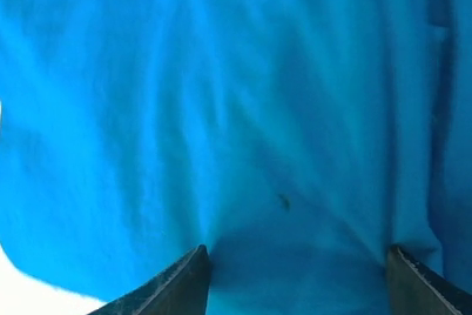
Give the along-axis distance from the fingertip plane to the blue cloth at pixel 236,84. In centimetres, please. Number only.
4.6

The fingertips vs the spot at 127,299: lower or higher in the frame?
higher

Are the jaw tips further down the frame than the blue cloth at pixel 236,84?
yes

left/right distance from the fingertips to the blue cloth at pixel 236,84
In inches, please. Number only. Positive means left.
0.8

